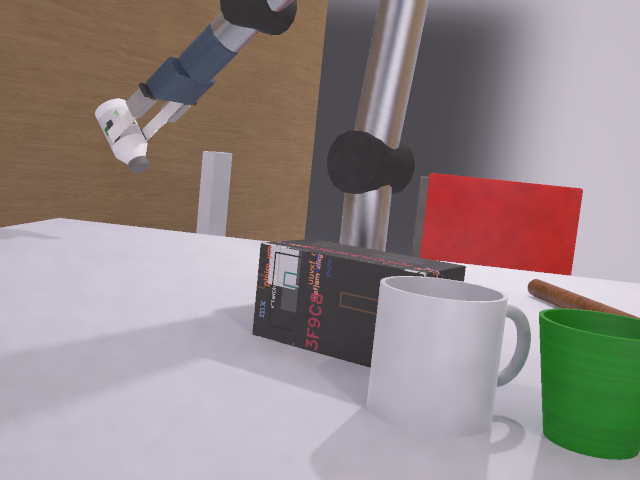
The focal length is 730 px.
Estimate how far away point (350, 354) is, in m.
0.619
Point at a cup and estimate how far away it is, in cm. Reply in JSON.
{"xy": [591, 382], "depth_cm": 45.1}
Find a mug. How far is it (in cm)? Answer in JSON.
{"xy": [441, 354], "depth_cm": 46.4}
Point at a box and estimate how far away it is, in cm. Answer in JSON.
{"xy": [330, 294], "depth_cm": 62.7}
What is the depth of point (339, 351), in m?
0.624
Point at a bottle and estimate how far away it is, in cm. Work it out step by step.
Location: (127, 140)
Edge pixels: (107, 101), (142, 171)
Apparent size = sqrt((142 - 107)^2 + (171 - 101)^2) = 78 px
Actual size: about 12.4 cm
Depth = focal length * actual size / apparent size = 730 * 12.4 / 78 = 116.1 cm
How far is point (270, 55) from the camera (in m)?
5.333
